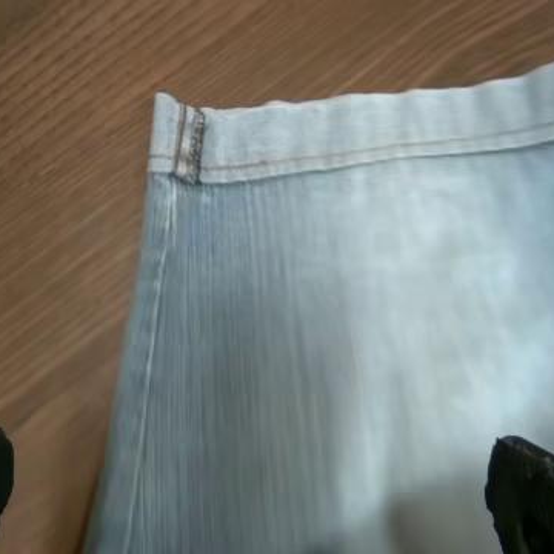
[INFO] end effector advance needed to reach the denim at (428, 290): 4 inches
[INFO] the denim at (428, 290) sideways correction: 3 inches right
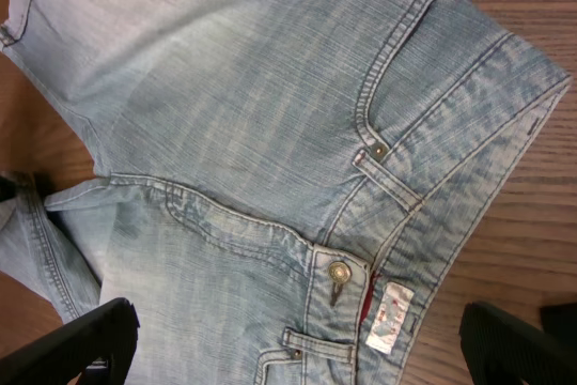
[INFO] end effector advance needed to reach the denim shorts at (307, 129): 7 inches
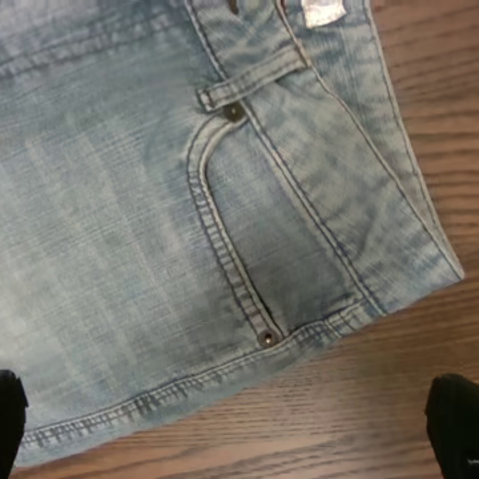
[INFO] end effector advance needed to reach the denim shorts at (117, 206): 6 inches
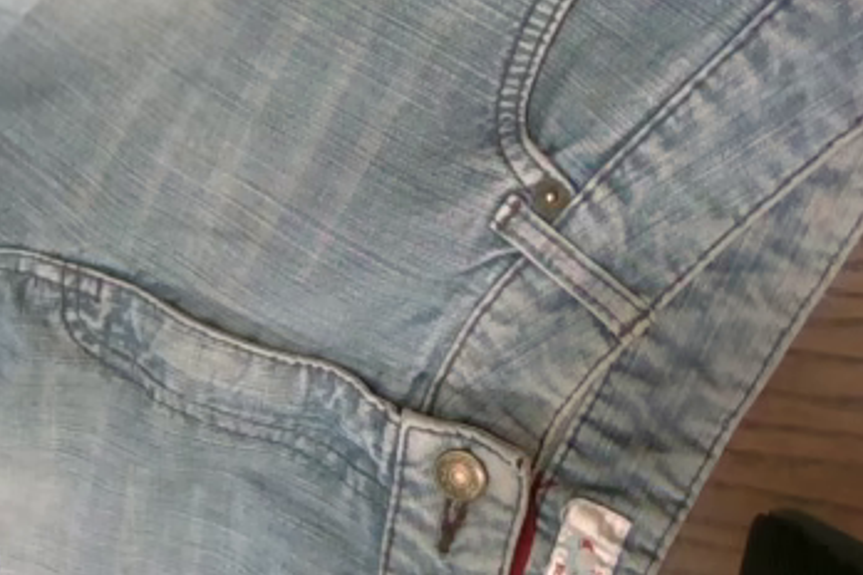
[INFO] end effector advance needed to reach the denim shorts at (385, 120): 8 inches
